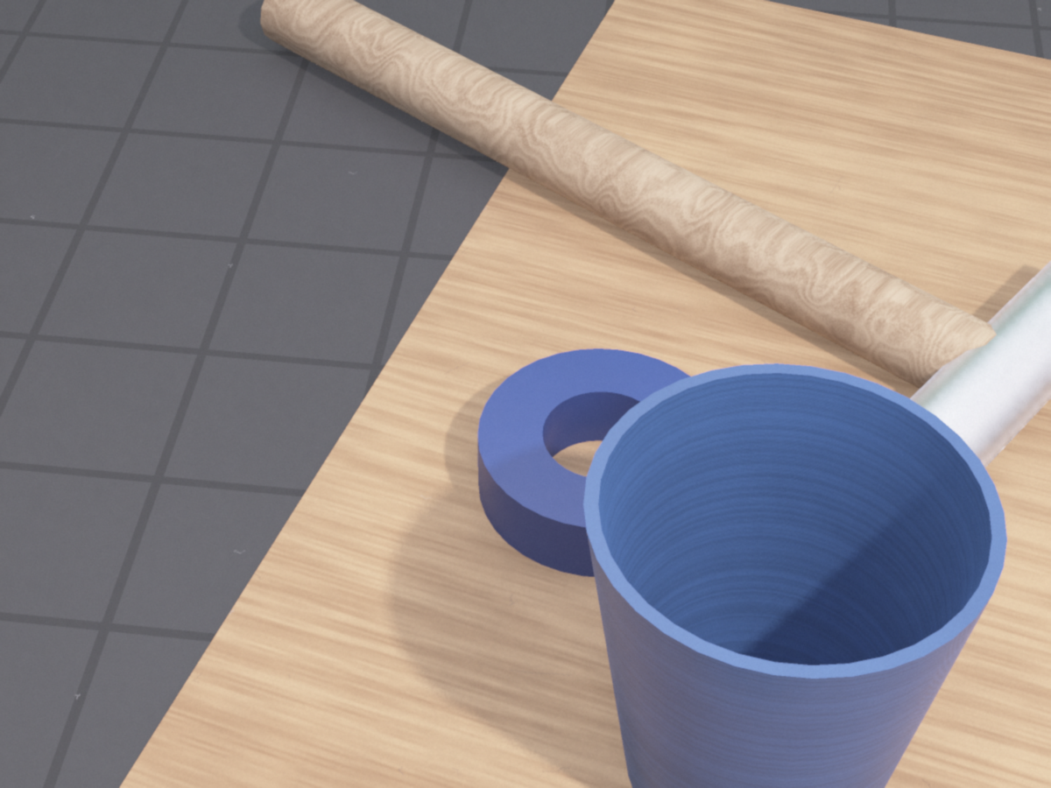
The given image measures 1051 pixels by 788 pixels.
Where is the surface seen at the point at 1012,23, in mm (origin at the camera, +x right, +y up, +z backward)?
(174, 133, -661)

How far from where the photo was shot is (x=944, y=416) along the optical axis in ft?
1.577

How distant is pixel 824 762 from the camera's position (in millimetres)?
372

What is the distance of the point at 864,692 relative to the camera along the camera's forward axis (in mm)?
351

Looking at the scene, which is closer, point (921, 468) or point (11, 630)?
point (921, 468)

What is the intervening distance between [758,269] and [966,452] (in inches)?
6.21

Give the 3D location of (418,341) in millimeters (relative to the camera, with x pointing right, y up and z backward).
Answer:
(-31, 15, -538)

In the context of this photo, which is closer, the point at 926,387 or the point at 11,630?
the point at 11,630

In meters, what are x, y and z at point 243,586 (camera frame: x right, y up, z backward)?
(-0.072, -0.049, -0.473)

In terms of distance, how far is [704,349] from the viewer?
0.537 m

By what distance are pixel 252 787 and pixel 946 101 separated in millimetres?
342

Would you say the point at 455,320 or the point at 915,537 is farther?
the point at 455,320

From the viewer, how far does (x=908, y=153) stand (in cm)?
60.5

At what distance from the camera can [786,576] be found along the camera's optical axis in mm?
435

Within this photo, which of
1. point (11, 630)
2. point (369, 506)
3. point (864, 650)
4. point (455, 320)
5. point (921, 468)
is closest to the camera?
point (921, 468)

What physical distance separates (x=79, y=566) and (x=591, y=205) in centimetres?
19.2

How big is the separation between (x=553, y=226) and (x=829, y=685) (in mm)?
258

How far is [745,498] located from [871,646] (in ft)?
0.151

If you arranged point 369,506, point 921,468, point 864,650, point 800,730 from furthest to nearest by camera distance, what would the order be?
point 369,506 → point 864,650 → point 921,468 → point 800,730

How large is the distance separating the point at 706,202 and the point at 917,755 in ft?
0.598

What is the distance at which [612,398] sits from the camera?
19.60 inches

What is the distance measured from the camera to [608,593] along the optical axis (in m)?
0.366

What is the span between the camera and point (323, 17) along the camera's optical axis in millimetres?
616
